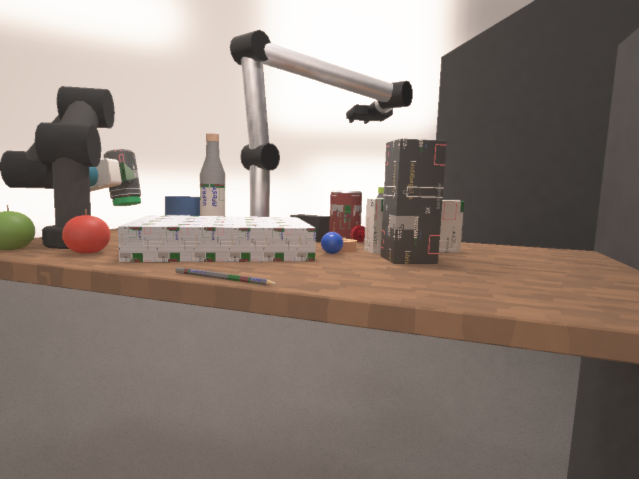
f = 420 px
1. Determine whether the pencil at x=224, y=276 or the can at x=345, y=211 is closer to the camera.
The pencil.
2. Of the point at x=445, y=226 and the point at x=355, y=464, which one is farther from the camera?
The point at x=355, y=464.
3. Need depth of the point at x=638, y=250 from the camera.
670 millimeters.
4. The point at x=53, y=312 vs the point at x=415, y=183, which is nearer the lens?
The point at x=415, y=183.
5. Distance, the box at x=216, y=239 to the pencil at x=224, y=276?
124 millimeters.
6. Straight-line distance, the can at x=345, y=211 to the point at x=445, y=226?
238 millimeters.
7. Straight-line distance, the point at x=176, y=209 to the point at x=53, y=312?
1878 millimeters.
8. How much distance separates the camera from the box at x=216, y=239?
622 millimeters.
